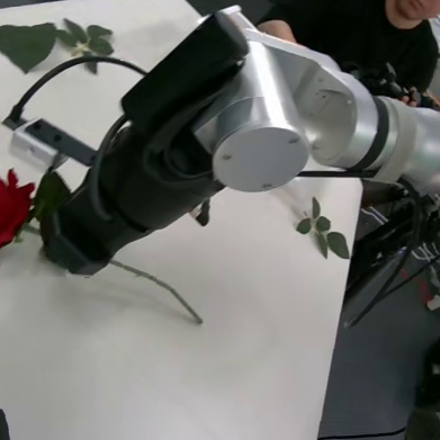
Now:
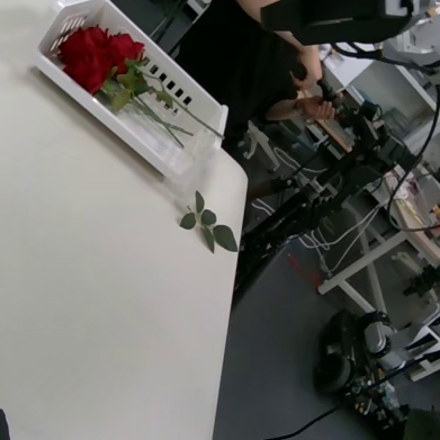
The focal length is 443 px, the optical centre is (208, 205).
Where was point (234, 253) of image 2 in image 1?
[346, 260]
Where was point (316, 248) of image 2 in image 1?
[428, 260]
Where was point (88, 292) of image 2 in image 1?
[215, 284]
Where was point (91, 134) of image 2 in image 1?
hidden
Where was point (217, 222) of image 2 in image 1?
[331, 228]
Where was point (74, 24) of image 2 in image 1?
hidden
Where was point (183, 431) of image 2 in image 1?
[293, 420]
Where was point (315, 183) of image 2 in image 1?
[435, 195]
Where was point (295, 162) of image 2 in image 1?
hidden
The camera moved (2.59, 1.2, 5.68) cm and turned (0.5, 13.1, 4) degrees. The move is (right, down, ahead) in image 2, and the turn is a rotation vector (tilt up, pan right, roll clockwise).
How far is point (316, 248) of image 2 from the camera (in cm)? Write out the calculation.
Same point in image 1: (428, 260)
Lens distortion: small
Corrected for the turn = (428, 260) rotated by (-0.5, -13.1, -4) degrees = (316, 248)
Disparity in x = 316 - 316 = 0 px, too small to triangulate
Depth: about 339.6 cm
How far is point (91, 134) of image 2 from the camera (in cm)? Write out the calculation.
Same point in image 1: hidden, so can't triangulate
Depth: about 76.0 cm
